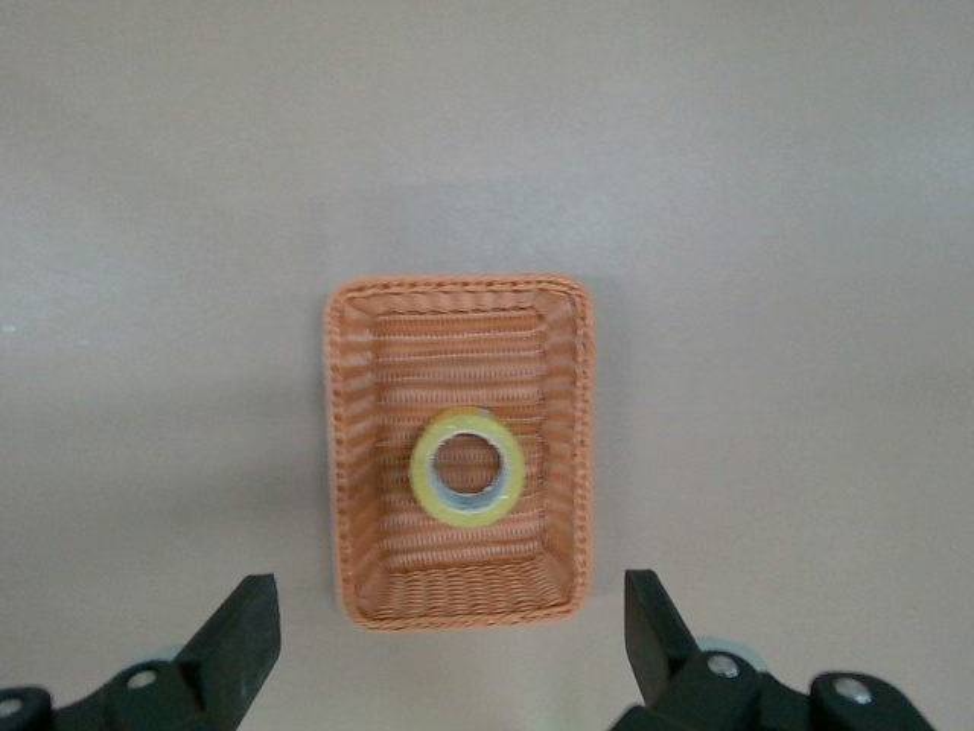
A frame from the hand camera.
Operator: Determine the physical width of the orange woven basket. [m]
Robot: about 0.241 metres
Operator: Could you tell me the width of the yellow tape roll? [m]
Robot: about 0.109 metres
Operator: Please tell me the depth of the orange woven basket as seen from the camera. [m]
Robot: about 0.591 metres
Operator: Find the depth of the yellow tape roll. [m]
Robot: about 0.580 metres
